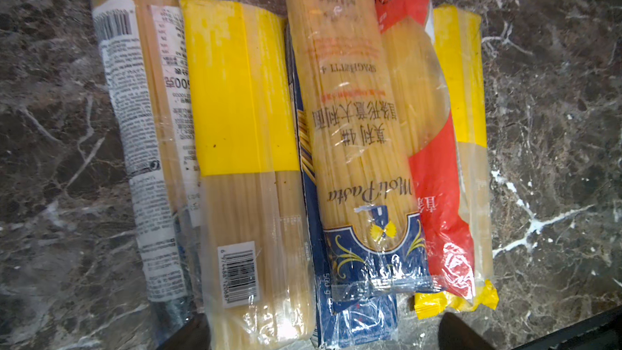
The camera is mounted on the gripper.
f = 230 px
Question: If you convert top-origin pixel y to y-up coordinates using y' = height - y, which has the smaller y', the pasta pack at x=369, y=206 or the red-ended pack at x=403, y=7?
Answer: the pasta pack

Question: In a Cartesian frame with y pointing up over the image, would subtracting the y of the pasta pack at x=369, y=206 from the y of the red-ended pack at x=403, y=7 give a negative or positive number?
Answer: positive

